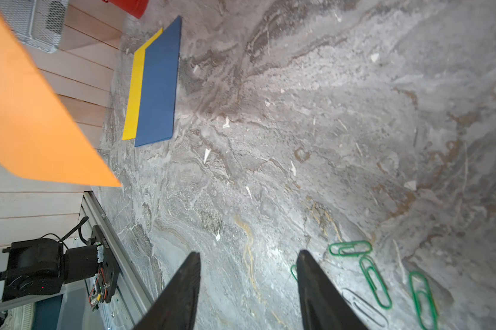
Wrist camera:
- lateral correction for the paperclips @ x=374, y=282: right
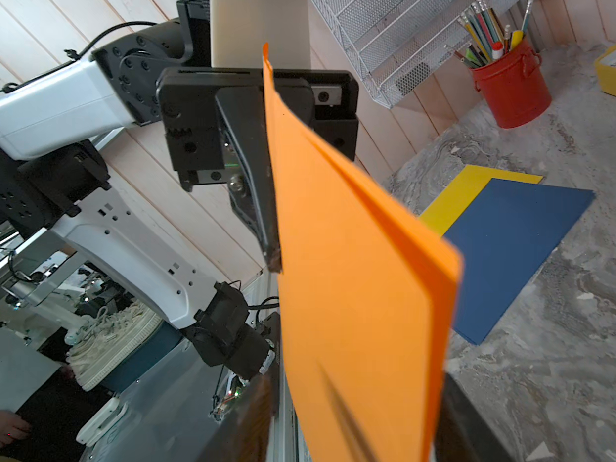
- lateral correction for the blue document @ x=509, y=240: right
